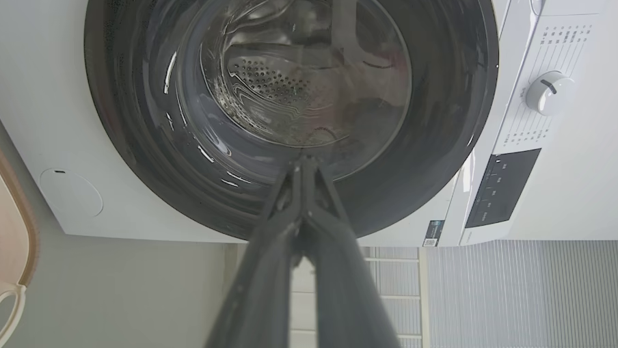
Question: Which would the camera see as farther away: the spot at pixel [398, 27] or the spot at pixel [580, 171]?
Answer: the spot at pixel [580, 171]

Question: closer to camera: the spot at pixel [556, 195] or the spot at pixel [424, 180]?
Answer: the spot at pixel [424, 180]

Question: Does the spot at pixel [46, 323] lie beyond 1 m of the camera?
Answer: no

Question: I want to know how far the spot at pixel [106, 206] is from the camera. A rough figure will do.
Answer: 0.59 m

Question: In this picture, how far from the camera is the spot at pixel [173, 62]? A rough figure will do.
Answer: 0.43 m

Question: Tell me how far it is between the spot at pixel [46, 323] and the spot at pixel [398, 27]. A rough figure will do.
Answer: 0.82 m

